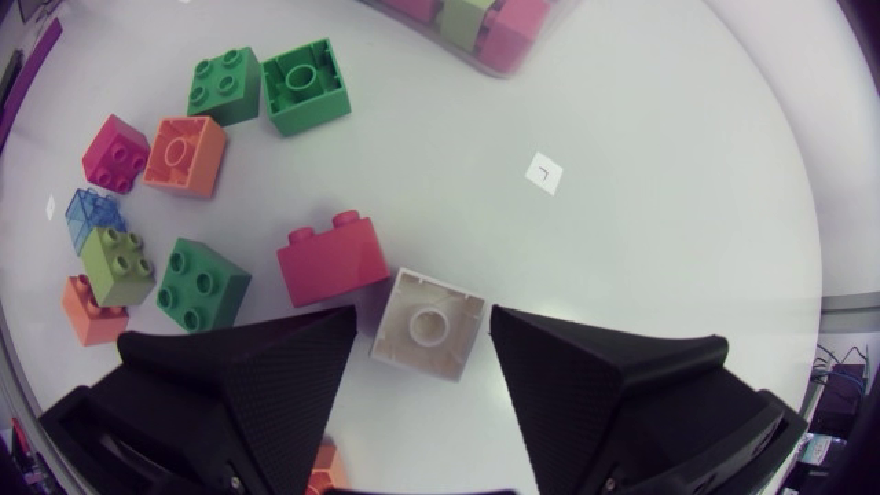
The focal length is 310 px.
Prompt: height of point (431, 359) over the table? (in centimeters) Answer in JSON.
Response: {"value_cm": 2}

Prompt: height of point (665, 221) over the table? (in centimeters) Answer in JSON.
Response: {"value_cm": 0}

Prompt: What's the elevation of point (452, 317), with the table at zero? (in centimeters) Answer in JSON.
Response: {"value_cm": 2}

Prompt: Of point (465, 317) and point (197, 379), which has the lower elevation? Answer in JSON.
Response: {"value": "point (465, 317)"}

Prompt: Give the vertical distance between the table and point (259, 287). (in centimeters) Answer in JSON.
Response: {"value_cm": 0}

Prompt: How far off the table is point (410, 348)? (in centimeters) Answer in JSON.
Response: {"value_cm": 2}

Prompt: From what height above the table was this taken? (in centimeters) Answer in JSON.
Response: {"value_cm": 12}

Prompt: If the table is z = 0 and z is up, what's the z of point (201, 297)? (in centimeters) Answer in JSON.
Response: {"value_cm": 2}

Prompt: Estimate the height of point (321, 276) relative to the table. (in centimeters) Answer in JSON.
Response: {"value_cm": 3}

